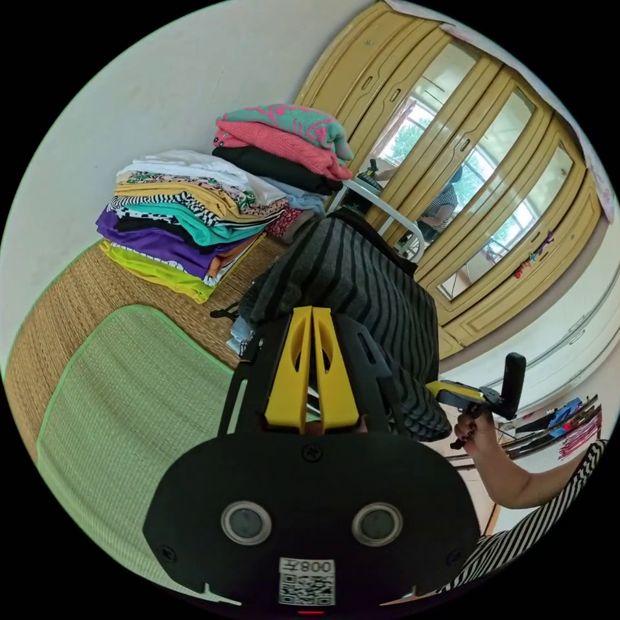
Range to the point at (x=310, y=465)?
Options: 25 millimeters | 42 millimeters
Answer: 42 millimeters
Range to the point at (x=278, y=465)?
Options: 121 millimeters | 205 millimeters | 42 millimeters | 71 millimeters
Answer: 42 millimeters
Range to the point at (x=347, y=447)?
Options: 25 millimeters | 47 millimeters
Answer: 47 millimeters
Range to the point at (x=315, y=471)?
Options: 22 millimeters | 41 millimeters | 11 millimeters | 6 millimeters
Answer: 41 millimeters
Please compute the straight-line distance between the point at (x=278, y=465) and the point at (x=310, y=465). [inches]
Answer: 0.4 inches
